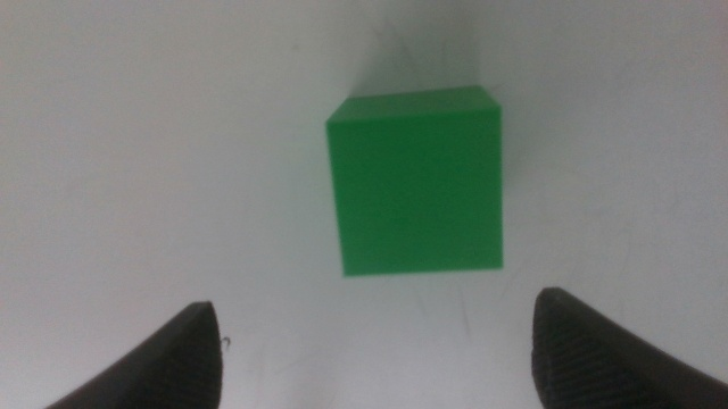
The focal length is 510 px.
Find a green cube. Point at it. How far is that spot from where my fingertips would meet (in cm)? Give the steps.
Where the fingertips would meet: pixel (380, 338), depth ≈ 11.9 cm
Green cube: pixel (418, 180), depth ≈ 14.3 cm
Ahead = object depth - fingertip depth = 14.3 - 11.9 = 2.4 cm
Right of the fingertips ≈ 1.1 cm
Down from the fingertips ≈ -3.8 cm
Straight-line distance = √(ahead² + right² + down²) = √(2.4² + 1.1² + (-3.8)²) = 4.6 cm
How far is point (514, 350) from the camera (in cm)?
21.3
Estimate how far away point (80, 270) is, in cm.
21.6
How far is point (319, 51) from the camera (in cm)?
18.2
